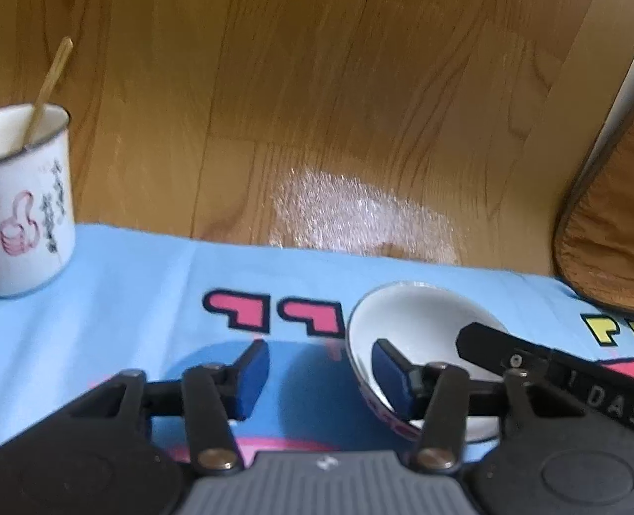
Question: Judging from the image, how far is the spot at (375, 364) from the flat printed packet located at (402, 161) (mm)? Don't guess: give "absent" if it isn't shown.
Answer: absent

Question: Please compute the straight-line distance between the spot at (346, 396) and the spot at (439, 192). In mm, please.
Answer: roughly 205 millimetres

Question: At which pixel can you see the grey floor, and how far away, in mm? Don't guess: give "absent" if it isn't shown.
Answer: absent

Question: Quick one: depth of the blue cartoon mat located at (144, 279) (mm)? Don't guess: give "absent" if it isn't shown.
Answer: roughly 197 millimetres

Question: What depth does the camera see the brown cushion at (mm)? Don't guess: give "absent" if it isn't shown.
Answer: roughly 310 millimetres

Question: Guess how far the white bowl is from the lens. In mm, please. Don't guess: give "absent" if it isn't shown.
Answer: roughly 175 millimetres

